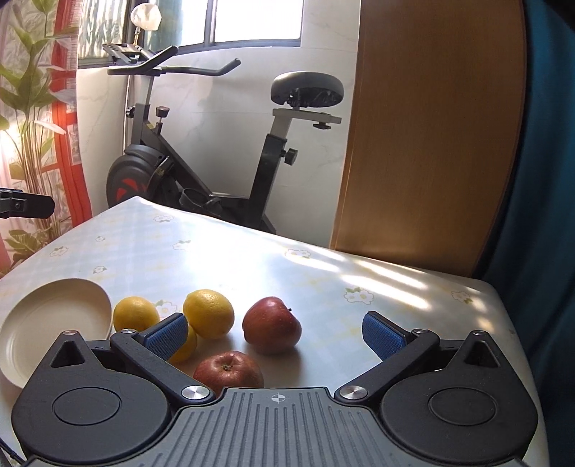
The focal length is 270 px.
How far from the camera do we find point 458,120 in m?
0.330

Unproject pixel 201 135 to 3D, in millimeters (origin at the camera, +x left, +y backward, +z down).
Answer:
(355, -1150, -553)

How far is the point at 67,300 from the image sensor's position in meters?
0.304

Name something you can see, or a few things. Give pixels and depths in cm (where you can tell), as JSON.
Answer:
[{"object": "blue curtain", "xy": [539, 180]}, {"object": "flowered table", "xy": [252, 262], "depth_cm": 44.1}, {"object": "wooden panel", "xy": [428, 137], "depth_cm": 36.6}, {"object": "cream plate", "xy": [47, 323]}, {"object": "exercise bike", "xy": [264, 174], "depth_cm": 84.5}]

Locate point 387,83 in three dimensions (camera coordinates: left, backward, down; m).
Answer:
(-0.179, -0.345, -0.274)

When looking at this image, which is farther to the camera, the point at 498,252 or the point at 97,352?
the point at 498,252

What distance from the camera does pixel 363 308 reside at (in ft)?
1.184

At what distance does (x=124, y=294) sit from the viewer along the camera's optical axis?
35.0 centimetres

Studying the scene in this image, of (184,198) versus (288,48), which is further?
(288,48)

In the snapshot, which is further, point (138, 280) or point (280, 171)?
point (280, 171)

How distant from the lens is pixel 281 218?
123.7 cm

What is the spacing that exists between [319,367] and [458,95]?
0.460 meters

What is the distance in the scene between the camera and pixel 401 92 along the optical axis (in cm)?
34.4

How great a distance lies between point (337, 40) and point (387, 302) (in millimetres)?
964

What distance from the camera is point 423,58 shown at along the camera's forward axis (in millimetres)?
298

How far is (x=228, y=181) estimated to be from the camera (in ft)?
4.012

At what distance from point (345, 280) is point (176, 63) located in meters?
1.248

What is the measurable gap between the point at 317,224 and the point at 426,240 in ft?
2.478
